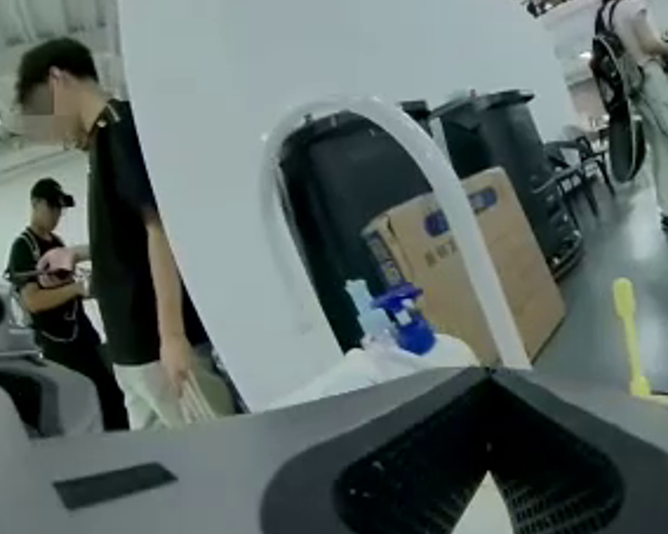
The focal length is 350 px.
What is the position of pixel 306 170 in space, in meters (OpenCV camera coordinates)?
(-0.095, -0.301, 1.164)

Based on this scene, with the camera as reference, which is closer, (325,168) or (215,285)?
(215,285)

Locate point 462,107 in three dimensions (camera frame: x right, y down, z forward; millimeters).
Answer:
(571, -768, 1522)

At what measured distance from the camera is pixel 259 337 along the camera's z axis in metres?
0.85

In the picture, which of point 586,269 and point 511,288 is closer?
point 511,288

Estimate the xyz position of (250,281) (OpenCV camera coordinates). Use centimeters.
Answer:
(-18.1, 3.2, 83.7)

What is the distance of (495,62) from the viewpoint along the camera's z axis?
230.2cm

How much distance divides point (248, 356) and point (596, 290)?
143.9cm

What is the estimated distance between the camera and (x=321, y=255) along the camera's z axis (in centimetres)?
124.3

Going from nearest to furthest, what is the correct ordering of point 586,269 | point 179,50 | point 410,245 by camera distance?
point 179,50 < point 410,245 < point 586,269

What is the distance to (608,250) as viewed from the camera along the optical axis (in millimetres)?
1617

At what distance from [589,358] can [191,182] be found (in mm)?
1255

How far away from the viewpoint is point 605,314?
1148 millimetres

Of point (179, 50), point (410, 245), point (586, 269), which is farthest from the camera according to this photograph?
point (586, 269)

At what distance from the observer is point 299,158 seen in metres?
1.17

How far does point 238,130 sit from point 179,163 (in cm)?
14.8

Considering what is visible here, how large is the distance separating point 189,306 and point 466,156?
132.4cm

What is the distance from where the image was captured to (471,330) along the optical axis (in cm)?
103.3

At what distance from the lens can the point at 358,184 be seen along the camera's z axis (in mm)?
1165

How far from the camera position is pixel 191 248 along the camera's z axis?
78.6 centimetres

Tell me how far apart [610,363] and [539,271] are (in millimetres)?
448

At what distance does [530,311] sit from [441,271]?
44.0 cm
